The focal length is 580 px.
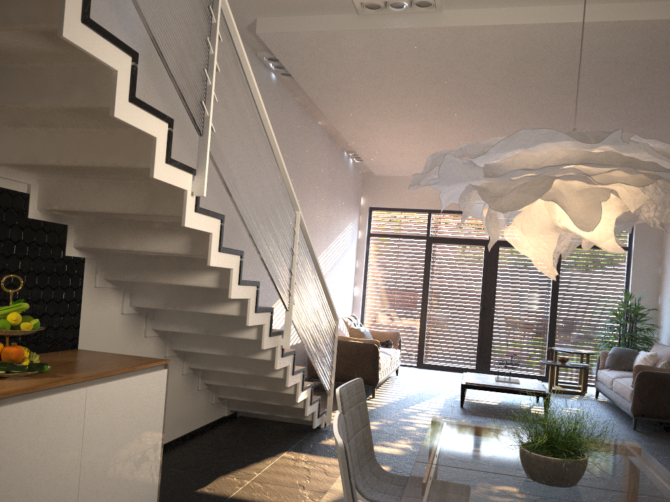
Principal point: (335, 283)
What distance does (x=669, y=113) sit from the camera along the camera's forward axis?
5.99 meters

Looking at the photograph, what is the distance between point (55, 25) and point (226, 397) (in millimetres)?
3796

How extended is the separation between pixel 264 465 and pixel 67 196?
2398 mm

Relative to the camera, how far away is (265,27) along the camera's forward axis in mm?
4796

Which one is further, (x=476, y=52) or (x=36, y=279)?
(x=476, y=52)

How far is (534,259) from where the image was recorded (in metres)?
2.10

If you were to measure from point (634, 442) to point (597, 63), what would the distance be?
3.43 metres

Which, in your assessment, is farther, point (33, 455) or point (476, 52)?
point (476, 52)

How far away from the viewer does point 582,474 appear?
2059mm

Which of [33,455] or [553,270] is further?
[33,455]

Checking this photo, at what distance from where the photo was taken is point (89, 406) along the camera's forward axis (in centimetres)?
257

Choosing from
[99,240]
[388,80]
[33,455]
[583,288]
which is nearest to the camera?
[33,455]

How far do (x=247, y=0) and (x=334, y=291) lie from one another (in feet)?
17.6

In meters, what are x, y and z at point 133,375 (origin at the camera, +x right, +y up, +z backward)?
(-1.02, -0.47, -2.93)

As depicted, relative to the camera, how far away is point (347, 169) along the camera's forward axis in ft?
31.4

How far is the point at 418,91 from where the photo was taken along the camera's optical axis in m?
5.91

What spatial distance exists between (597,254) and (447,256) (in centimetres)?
255

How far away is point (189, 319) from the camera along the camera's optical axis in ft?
13.3

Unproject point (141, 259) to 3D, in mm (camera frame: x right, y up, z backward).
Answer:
(-1166, 139, -3483)

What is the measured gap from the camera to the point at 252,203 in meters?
3.34

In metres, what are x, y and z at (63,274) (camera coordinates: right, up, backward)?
(-1.50, 0.04, -3.20)

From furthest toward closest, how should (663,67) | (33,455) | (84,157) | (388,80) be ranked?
(388,80)
(663,67)
(84,157)
(33,455)

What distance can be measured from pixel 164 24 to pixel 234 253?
1.28m
